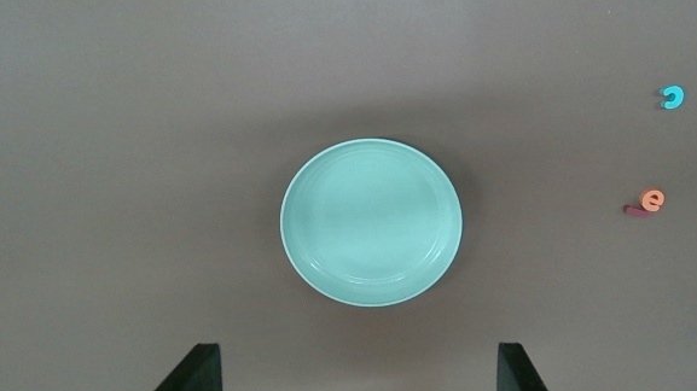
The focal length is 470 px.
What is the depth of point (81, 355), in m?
0.574
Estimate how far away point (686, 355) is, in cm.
60.1
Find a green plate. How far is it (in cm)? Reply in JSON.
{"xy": [371, 210], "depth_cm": 52.5}
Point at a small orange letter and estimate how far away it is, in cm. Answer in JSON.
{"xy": [654, 198], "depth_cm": 53.4}
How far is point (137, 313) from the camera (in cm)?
56.0
